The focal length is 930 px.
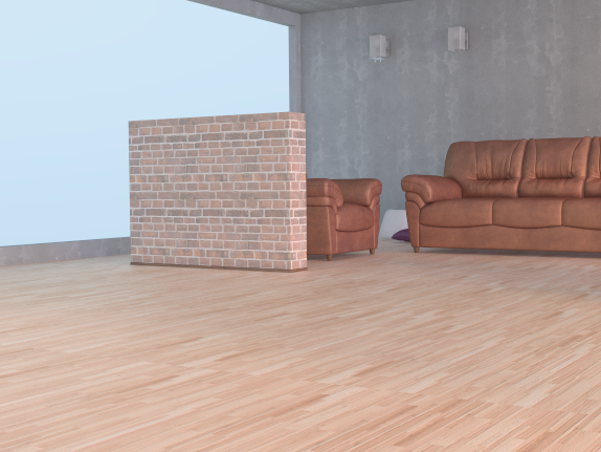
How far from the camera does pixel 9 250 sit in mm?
6979

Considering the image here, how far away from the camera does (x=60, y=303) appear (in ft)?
15.2

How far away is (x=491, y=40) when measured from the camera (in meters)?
9.13

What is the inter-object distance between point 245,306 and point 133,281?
1.45 m

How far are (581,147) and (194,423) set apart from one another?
616 cm

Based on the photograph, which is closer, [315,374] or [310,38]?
[315,374]

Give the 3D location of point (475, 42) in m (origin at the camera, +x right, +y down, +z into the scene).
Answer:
(1.75, -1.83, 9.21)

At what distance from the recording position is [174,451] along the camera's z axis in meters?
2.03

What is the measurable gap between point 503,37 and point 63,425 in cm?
763

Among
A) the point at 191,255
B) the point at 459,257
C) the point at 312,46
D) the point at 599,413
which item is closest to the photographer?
the point at 599,413

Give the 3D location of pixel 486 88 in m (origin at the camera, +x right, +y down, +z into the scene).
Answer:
(1.85, -1.36, 9.18)

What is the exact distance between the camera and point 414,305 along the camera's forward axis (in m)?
4.39

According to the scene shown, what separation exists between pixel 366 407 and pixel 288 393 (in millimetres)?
266

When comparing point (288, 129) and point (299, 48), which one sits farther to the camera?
point (299, 48)

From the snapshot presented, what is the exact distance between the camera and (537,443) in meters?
2.05

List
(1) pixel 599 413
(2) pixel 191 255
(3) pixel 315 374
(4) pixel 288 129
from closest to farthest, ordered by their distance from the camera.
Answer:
(1) pixel 599 413 → (3) pixel 315 374 → (4) pixel 288 129 → (2) pixel 191 255

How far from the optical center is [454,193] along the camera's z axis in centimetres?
806

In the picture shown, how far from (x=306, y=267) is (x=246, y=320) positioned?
2336mm

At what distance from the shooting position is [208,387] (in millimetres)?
2665

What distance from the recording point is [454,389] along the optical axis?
2591 mm

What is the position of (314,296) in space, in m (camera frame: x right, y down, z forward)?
(0.07, 0.36, 4.81)

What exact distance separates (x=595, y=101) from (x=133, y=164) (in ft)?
14.5

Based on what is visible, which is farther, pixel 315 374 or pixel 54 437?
pixel 315 374
